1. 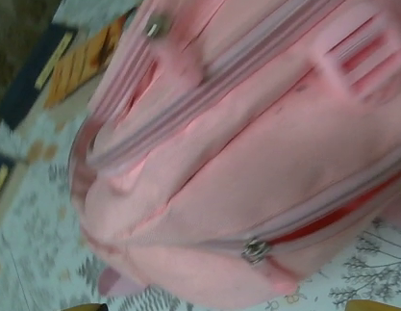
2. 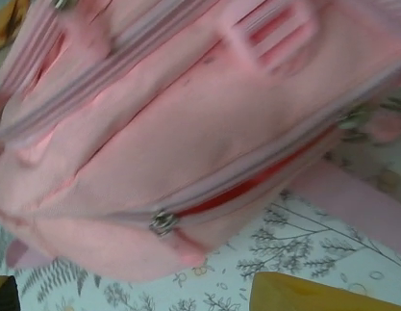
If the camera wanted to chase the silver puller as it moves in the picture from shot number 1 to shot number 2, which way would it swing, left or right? left
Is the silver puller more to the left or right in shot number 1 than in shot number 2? right
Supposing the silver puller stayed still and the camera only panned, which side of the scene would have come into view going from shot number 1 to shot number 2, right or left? right
